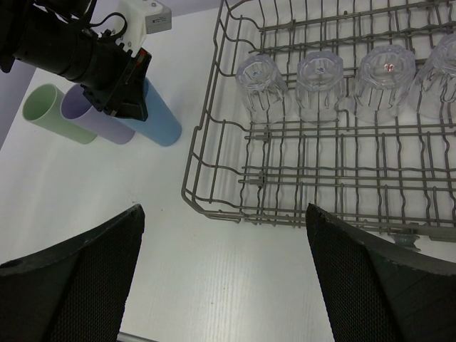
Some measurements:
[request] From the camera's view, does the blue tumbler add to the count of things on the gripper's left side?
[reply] yes
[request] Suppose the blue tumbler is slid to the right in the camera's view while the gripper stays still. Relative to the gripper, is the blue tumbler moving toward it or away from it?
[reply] toward it
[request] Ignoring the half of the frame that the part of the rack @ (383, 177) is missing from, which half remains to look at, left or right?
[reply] right
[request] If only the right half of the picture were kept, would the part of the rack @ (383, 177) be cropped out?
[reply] no
